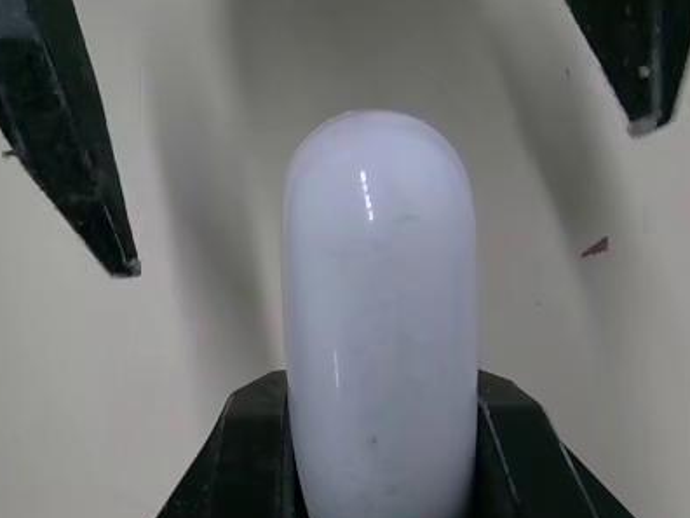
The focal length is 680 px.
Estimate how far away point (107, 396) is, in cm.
17.3
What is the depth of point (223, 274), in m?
0.179
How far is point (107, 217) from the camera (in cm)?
9.1
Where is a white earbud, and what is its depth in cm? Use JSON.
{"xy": [380, 213], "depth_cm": 6.8}
